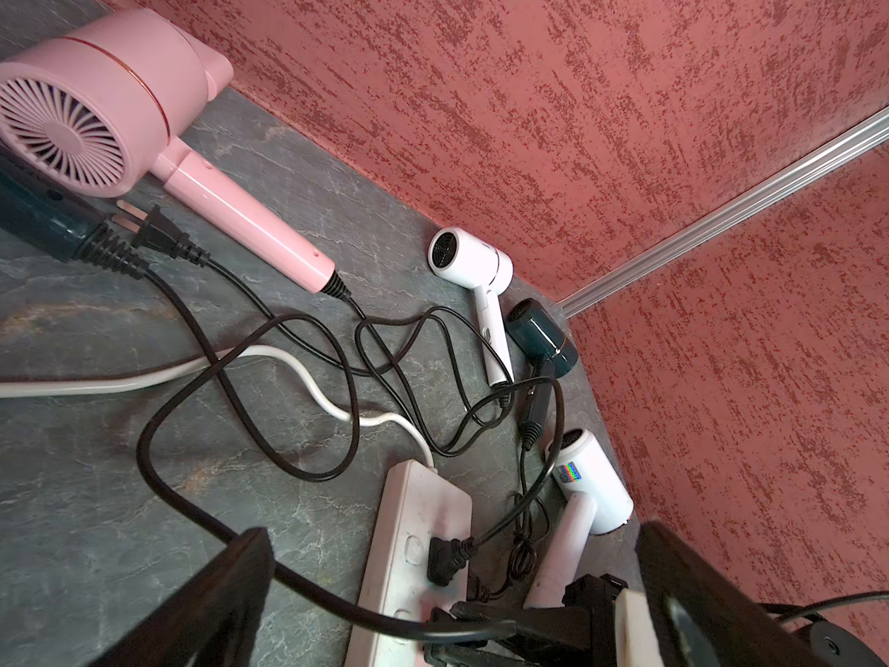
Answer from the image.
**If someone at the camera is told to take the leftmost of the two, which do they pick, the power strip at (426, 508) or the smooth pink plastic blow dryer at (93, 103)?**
the smooth pink plastic blow dryer

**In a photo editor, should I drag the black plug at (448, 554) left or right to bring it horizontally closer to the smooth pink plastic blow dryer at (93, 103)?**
left

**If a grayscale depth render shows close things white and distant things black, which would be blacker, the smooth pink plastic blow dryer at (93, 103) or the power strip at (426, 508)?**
the power strip

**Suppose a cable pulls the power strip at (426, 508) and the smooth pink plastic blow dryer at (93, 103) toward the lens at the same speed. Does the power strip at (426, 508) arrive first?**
no

